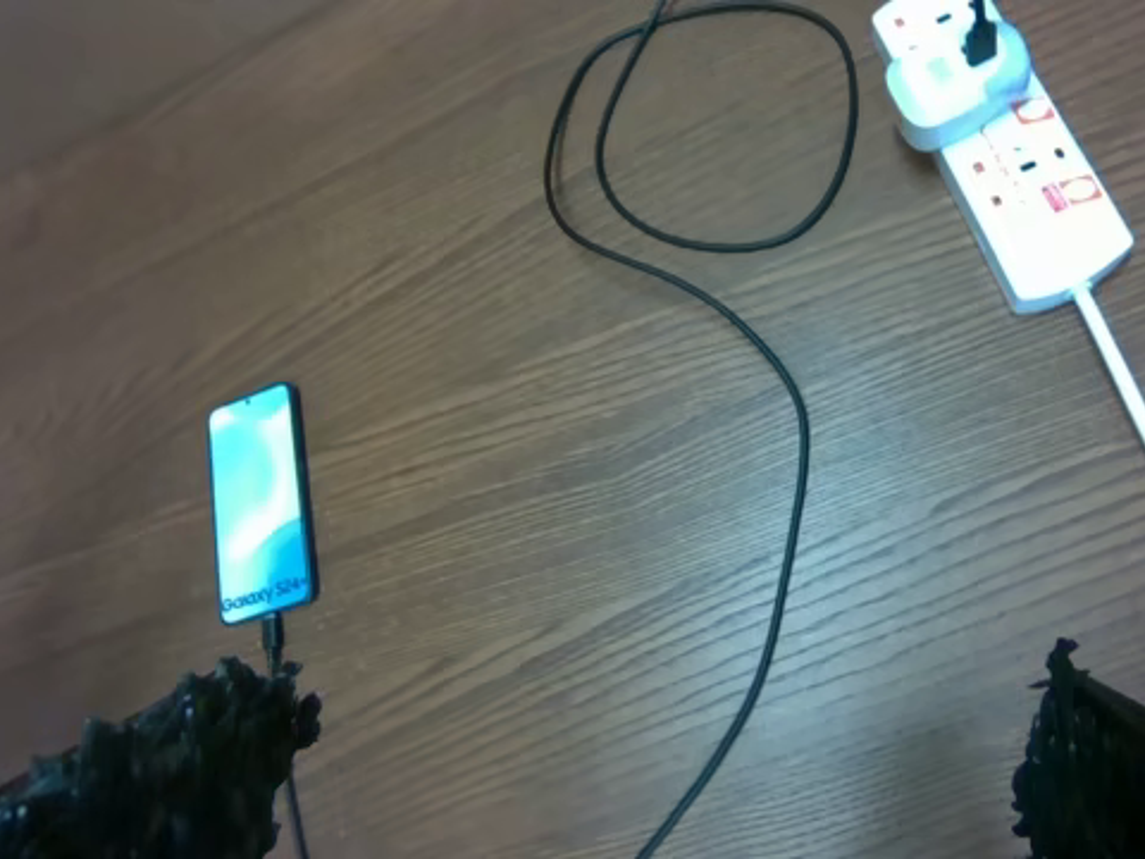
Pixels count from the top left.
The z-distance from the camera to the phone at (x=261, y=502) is 52.8 cm.
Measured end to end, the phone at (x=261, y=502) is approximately 15.6 cm.
